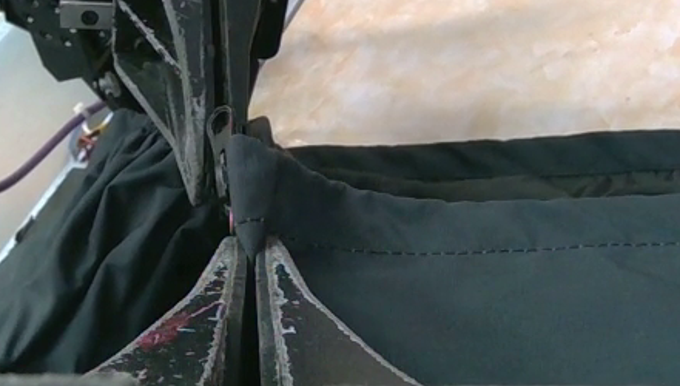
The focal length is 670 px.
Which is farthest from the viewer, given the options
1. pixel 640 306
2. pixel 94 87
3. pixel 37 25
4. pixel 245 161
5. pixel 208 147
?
pixel 94 87

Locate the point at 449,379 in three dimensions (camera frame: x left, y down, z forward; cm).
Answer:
(-3.3, 5.7, 21.2)

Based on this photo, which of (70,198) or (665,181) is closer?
(665,181)

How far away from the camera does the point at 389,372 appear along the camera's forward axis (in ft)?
0.24

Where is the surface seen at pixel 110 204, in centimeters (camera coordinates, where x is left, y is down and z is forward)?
(13.2, 0.7, 37.3)

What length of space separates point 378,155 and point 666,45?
0.13 metres

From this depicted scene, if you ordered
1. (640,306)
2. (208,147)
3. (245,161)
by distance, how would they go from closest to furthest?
(245,161)
(208,147)
(640,306)

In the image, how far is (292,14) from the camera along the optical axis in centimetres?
46.0

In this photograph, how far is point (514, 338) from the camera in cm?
22.0

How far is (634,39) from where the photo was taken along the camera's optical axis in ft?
0.98

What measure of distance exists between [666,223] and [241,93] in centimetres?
14.6

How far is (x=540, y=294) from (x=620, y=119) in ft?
0.29

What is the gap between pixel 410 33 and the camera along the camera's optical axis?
1.248ft

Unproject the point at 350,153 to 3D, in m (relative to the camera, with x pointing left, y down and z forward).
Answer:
(-0.004, -0.019, 0.322)

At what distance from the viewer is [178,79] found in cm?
20.4

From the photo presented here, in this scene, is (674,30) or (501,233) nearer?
(501,233)

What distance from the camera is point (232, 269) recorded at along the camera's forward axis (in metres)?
0.12

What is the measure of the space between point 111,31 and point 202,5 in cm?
6.6

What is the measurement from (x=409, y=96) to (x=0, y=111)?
43.5 cm

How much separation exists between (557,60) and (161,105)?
190 millimetres

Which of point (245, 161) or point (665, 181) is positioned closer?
point (245, 161)

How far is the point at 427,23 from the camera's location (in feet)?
1.24

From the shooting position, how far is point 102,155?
41.7cm
